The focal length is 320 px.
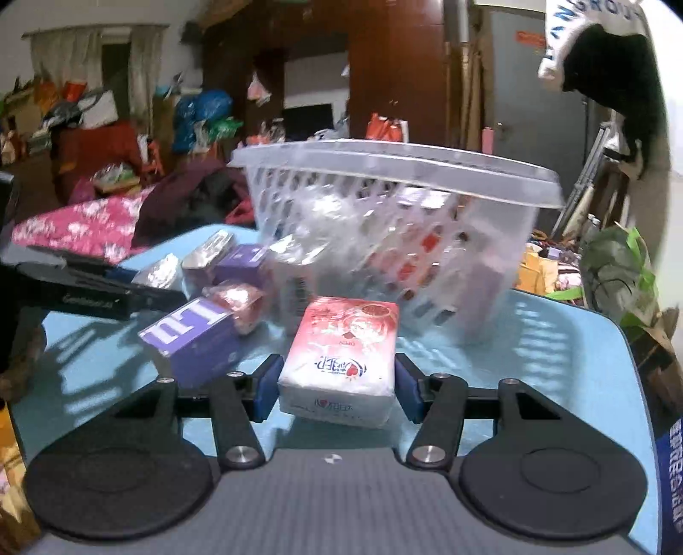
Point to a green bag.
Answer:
(615,273)

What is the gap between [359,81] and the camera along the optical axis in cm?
208.4

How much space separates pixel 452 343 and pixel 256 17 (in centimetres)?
337.9

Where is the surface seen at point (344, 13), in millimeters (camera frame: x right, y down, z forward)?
(51, -2152, 1840)

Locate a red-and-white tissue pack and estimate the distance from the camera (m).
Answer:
(342, 358), 0.129 m

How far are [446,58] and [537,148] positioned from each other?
937mm

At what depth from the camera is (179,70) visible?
2797mm

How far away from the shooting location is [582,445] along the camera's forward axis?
0.149 feet

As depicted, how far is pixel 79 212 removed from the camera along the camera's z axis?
1.181 metres

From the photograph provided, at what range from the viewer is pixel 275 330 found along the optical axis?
24.5cm

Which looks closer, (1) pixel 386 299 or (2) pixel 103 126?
(1) pixel 386 299

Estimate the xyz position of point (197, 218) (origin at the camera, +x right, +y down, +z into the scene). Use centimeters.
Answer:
(-45.3, -21.5, 93.9)

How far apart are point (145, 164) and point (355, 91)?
2.262 metres

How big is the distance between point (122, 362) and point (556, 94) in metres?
2.692

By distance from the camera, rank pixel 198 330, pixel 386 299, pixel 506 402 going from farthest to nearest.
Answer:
pixel 386 299 > pixel 198 330 > pixel 506 402

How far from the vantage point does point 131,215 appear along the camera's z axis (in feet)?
4.406

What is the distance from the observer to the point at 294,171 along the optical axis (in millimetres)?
242

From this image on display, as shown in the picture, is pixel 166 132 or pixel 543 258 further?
pixel 166 132

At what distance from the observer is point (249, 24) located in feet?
7.357

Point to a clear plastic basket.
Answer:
(397, 221)
